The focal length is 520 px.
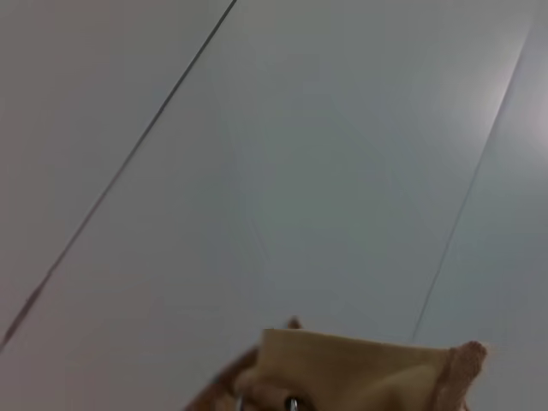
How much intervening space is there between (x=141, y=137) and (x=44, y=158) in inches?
3.40

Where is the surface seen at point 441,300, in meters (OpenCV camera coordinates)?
(0.203, 0.108, 0.616)

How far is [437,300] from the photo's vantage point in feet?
2.010

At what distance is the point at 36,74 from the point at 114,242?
6.41 inches

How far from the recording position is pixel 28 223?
447 millimetres

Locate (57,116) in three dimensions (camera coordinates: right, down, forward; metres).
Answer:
(-0.187, -0.081, 0.467)

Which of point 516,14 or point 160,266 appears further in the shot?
point 516,14

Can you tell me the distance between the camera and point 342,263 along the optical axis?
566 millimetres

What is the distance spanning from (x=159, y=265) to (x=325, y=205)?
0.189 metres

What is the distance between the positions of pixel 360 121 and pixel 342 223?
0.391ft

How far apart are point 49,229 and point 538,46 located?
2.146 ft

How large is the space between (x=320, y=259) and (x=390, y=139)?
0.543 feet

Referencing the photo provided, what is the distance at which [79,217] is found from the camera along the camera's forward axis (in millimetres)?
463

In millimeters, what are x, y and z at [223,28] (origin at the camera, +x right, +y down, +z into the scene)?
(-46, -184, 538)

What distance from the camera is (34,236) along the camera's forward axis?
44.7 cm

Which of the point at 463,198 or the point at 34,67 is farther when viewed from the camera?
the point at 463,198

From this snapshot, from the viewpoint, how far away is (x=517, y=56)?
2.260ft

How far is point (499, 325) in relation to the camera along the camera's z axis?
0.644m

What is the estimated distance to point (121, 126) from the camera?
487mm

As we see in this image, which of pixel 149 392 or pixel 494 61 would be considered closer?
pixel 149 392

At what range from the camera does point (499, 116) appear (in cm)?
67.1
